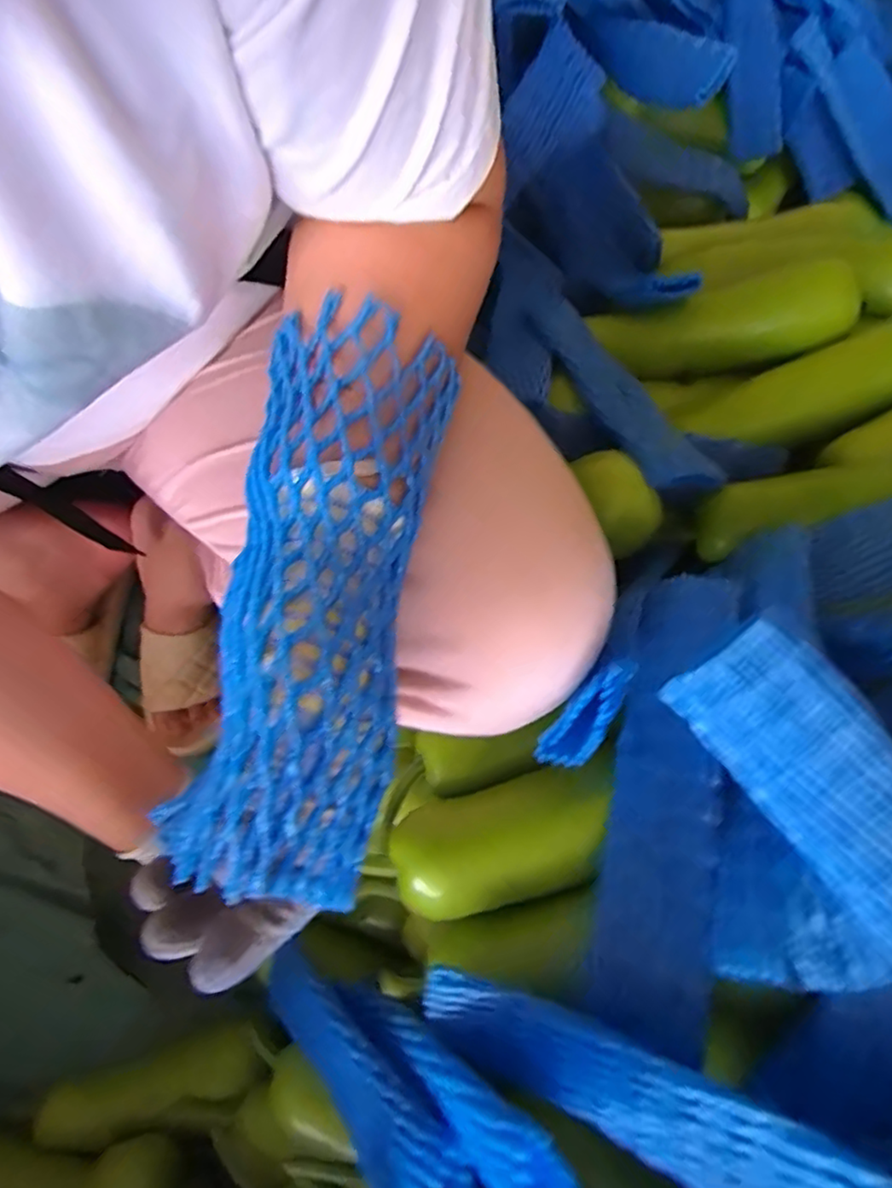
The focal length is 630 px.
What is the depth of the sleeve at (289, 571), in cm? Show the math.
Edges: (389, 308), (238, 903)
True size ≈ 23.4 cm
Apparent size = sqrt((389 - 238)^2 + (903 - 308)^2) = 614 px
Depth = focal length * true size / apparent size = 630 * 23.4 / 614 = 24.0 cm
